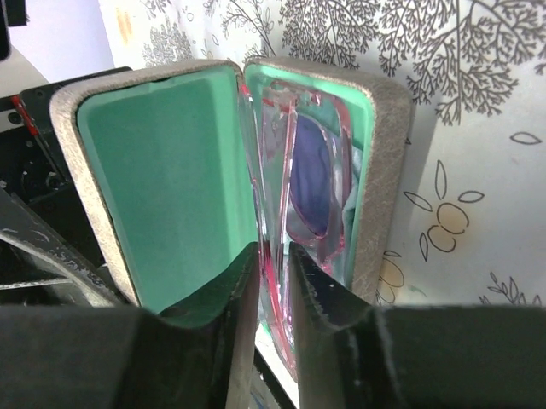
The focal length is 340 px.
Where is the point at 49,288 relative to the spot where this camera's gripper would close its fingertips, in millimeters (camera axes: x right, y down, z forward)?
(-107, 19, 8)

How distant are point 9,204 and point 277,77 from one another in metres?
0.122

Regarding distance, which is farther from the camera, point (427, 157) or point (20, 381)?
point (427, 157)

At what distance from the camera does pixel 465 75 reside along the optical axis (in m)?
0.078

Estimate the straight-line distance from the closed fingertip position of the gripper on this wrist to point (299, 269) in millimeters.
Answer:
43

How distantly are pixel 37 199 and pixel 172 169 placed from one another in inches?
4.03

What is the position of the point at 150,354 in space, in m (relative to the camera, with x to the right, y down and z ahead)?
(-0.012, 0.014, 0.032)

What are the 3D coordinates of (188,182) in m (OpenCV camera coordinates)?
(-0.034, -0.010, 0.128)

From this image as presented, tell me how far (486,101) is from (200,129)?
0.090 metres

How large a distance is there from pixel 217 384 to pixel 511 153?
0.079 metres

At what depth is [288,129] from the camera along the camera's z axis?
0.124 metres

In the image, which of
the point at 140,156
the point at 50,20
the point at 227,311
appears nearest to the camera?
the point at 227,311

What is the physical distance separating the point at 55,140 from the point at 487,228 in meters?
0.199

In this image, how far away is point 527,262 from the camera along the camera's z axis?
8.0cm

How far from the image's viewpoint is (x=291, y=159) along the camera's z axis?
130 millimetres

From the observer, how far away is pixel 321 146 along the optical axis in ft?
0.387

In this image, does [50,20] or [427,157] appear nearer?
[427,157]

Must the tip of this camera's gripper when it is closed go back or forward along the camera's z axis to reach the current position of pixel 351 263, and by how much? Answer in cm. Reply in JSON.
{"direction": "back", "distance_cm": 3.6}

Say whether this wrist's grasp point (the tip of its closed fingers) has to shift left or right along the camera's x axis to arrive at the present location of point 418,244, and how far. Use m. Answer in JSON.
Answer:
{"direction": "right", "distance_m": 0.047}

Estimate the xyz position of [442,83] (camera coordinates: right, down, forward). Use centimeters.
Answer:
(4.2, -3.1, 8.4)

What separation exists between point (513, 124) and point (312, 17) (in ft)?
0.246

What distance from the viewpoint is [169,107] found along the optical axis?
0.362ft

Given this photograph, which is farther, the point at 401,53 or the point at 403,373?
the point at 401,53

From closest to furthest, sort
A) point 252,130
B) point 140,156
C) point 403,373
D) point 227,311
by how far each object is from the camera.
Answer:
1. point 403,373
2. point 227,311
3. point 140,156
4. point 252,130

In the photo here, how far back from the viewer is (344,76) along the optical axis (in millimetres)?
95

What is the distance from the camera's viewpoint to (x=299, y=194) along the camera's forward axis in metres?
0.136

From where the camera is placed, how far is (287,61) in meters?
0.118
